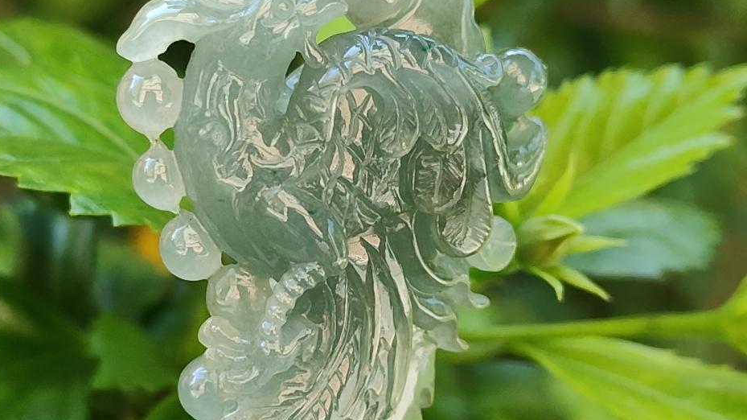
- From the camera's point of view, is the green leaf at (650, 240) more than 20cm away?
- No
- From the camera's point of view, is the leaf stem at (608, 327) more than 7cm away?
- Yes
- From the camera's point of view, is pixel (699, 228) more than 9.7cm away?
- Yes
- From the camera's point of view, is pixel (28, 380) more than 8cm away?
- Yes
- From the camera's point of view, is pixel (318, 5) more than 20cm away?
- No
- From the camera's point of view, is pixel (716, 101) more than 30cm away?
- No
